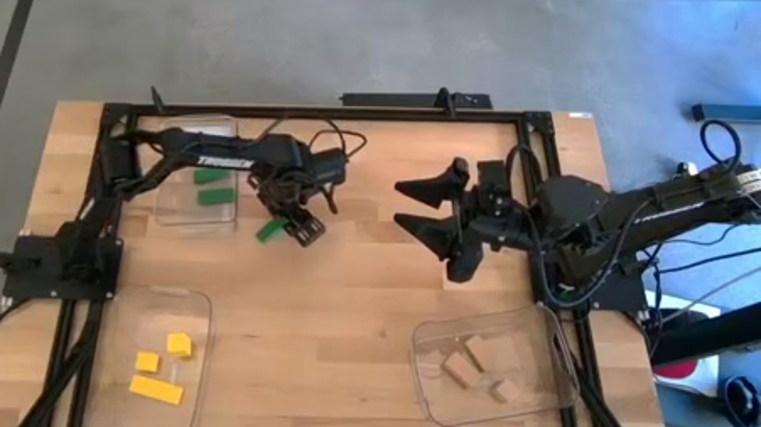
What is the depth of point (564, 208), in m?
0.596
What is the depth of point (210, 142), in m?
0.776
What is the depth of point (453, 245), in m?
0.642
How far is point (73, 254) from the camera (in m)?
0.893
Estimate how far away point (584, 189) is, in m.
0.613
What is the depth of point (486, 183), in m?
0.628
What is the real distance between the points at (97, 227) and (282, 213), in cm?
31.9
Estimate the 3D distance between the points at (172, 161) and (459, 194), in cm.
38.9
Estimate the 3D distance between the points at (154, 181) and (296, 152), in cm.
22.6
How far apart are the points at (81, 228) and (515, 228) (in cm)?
65.0
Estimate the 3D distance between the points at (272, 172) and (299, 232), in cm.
17.8
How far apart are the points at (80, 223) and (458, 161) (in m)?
0.596
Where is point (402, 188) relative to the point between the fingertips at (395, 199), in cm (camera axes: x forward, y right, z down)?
2.4, 1.2, -1.6
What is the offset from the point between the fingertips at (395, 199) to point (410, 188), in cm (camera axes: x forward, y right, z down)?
2.3, 2.4, -1.6
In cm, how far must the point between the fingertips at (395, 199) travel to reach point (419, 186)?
4.4
